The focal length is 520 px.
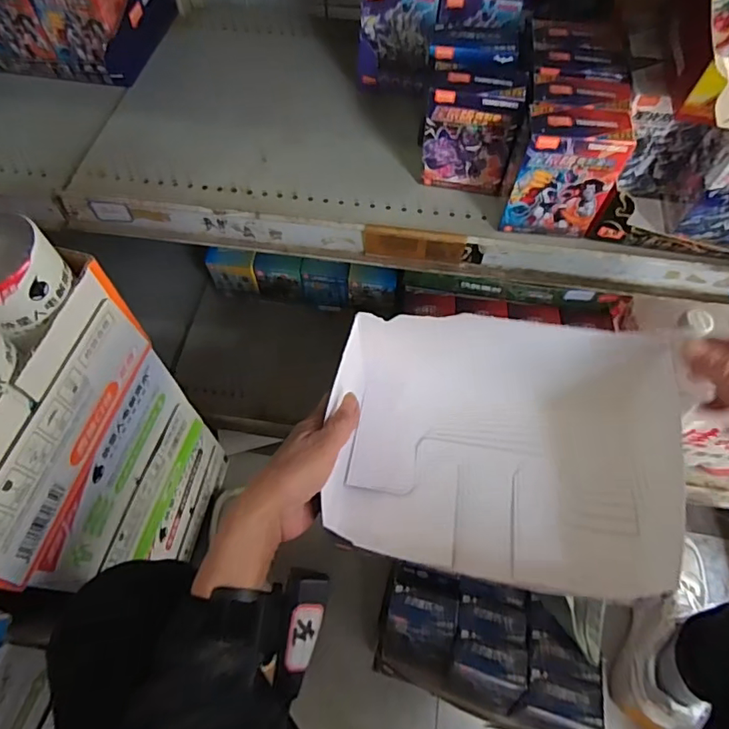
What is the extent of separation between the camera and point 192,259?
87.2 centimetres

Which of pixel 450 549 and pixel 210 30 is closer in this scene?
pixel 450 549

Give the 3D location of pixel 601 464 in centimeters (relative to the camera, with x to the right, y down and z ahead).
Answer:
(19.2, 7.7, 44.0)

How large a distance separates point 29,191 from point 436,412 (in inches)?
16.83

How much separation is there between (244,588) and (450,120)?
0.370 meters

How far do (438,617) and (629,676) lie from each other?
33.5cm

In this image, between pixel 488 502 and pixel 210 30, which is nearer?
pixel 488 502

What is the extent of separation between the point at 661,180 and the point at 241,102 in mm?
420

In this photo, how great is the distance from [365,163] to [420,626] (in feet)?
1.625

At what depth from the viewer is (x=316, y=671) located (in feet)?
2.507

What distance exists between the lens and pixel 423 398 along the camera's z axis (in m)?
0.478

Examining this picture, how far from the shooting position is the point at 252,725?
330 millimetres

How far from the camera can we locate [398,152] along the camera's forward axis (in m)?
0.485

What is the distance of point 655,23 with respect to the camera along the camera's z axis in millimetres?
411

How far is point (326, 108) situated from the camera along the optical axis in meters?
0.509

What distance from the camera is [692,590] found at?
0.741 m

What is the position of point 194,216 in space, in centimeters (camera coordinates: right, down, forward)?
(-15.6, -13.6, 45.6)

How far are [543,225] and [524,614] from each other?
43.0 cm

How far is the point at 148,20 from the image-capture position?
524mm

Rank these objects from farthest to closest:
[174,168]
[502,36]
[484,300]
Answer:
1. [484,300]
2. [174,168]
3. [502,36]

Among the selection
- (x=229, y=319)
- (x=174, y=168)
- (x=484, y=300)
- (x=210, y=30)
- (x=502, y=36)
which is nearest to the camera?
(x=502, y=36)

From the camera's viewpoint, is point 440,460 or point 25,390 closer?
point 25,390

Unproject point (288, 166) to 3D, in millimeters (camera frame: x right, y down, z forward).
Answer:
(-75, -194, 482)
